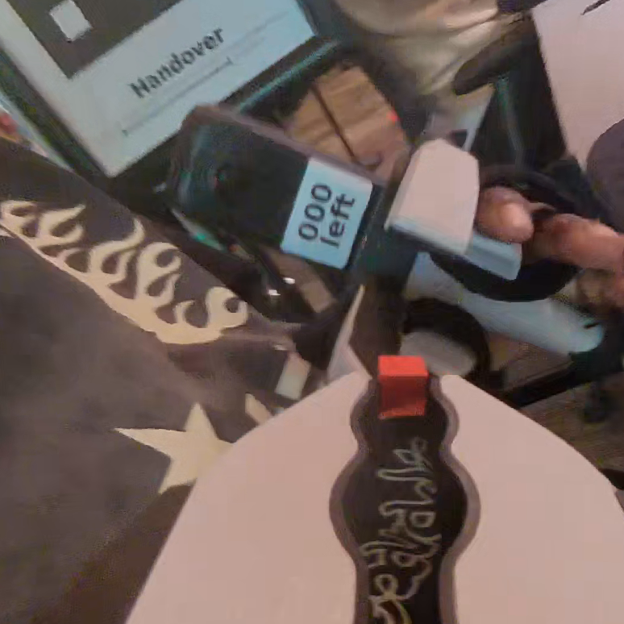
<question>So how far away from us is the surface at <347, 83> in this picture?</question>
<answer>144.3 inches</answer>
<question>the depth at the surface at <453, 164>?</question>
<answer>6.9 inches</answer>
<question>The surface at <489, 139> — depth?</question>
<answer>41.2 inches</answer>
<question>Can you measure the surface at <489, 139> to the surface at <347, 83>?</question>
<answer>108.9 inches</answer>
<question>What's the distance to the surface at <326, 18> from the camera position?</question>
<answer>21.1 inches</answer>
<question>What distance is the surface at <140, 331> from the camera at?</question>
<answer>11.9 inches</answer>
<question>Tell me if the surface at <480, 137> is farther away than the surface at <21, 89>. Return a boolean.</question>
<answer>True</answer>
